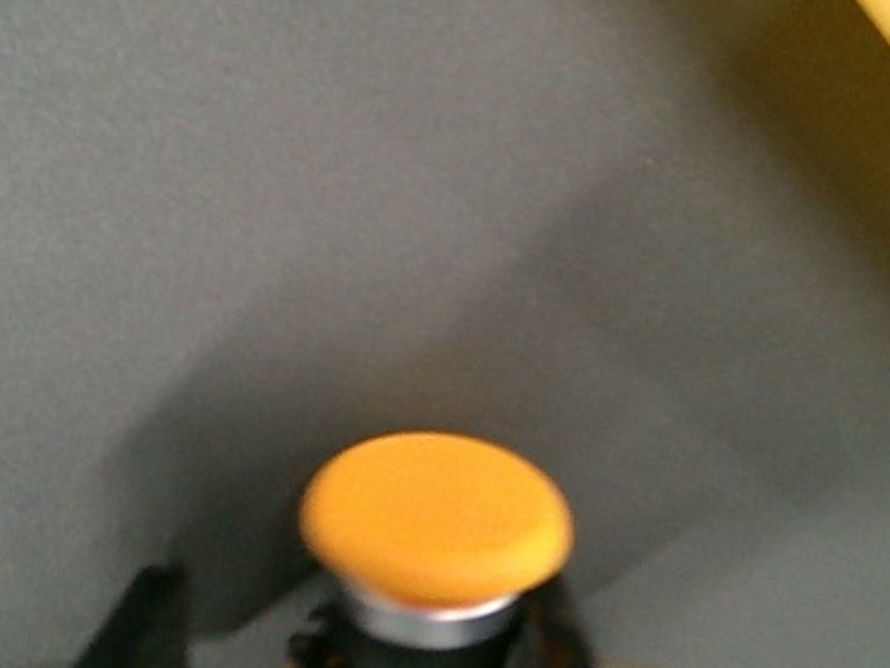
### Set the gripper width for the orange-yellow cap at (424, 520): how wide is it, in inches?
1.6 inches

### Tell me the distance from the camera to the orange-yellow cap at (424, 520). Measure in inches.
5.2 inches

